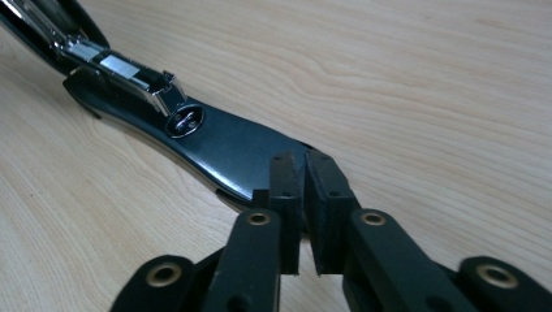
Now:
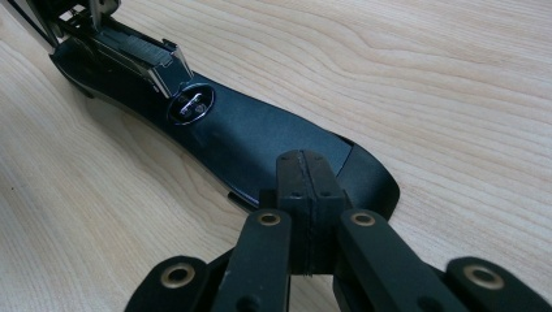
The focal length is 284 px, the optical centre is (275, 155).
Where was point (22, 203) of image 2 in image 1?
[41, 206]
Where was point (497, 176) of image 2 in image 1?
[419, 170]
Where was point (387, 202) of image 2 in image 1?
hidden
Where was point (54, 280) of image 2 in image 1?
[70, 265]
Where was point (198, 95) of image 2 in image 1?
[190, 114]
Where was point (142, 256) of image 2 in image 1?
[144, 243]
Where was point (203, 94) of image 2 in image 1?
[195, 113]
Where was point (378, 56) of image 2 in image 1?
[334, 81]
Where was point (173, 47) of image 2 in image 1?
[172, 76]
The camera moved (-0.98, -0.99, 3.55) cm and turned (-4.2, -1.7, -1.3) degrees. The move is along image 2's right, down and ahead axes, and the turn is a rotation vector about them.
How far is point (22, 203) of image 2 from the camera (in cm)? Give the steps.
Same point in image 1: (41, 206)
Lens distortion: small
With the camera's turn undone = (41, 206) rotated by (4.2, 1.7, 1.3) degrees = (56, 179)
Disparity in x = 56 - 22 = 34 px
Pixels from centre = 56 - 275 = -219 px
Depth = (focal length × move right - pixels from centre × move ahead) / disparity = (284 × (-0.98) - (-219) × 3.55) / 34 = (-278.32 - (-777.45)) / 34 = 499.13 / 34 = 14.7 cm
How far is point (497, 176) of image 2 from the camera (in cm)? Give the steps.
Same point in image 1: (419, 170)
Lens distortion: small
With the camera's turn undone = (419, 170) rotated by (4.2, 1.7, 1.3) degrees = (429, 153)
Disparity in x = 429 - 497 = -68 px
Pixels from centre = 429 - 275 = 154 px
Depth = (focal length × move right - pixels from centre × move ahead) / disparity = (284 × (-0.98) - 154 × 3.55) / (-68) = (-278.32 - 546.7) / (-68) = -825.02 / (-68) = 12.1 cm
